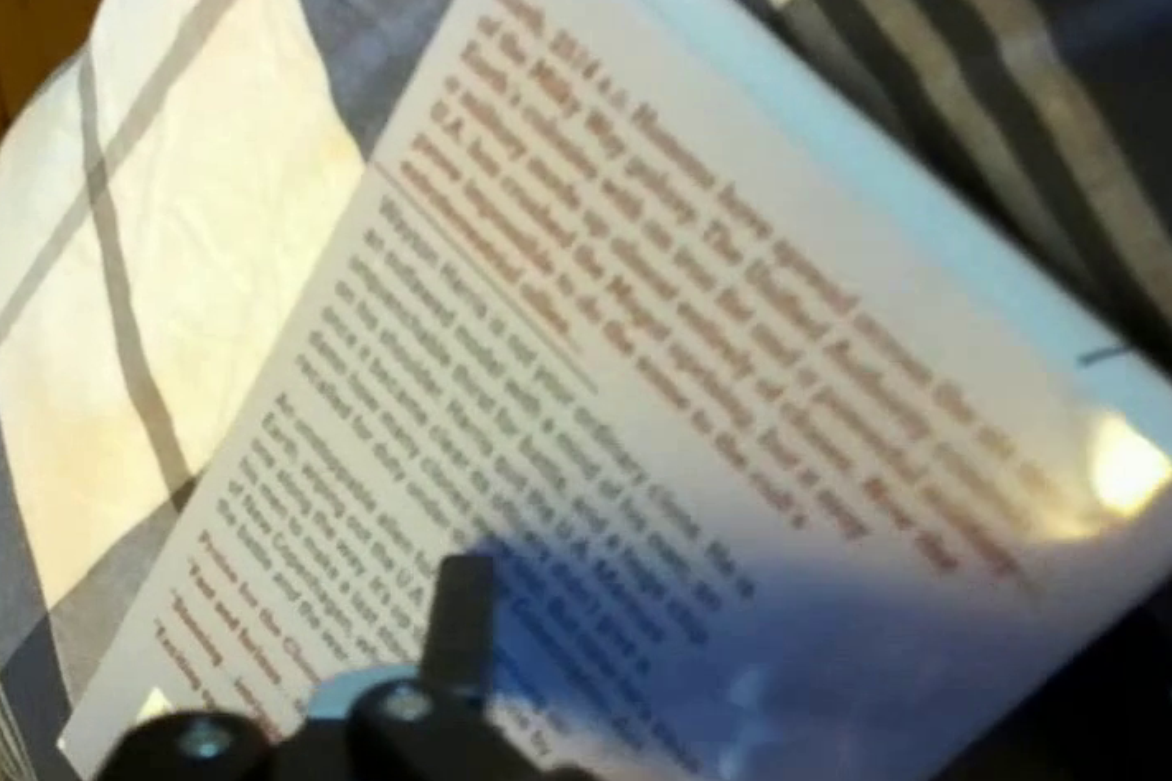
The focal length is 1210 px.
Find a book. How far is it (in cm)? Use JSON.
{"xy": [676, 364], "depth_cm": 13.4}
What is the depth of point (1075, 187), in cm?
12.7
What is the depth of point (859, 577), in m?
0.13
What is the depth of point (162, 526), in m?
0.25
